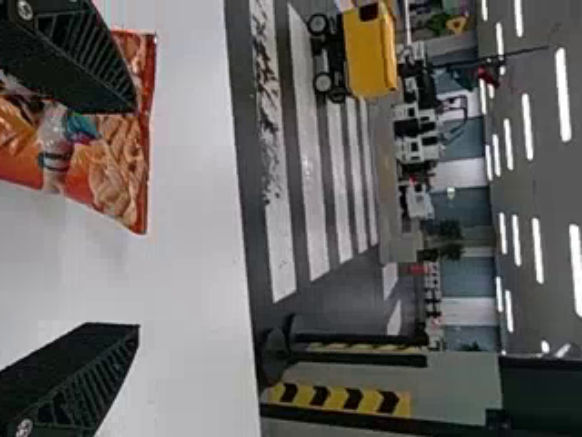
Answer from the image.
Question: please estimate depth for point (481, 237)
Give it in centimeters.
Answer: About 1312.4 centimeters

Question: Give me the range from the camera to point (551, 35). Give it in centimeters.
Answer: About 563.1 centimeters

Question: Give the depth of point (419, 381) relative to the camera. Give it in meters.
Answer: About 2.250 meters

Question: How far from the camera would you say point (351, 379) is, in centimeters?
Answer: About 231.6 centimeters

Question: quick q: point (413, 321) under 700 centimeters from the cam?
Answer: No

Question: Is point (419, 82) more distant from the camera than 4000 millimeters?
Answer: Yes

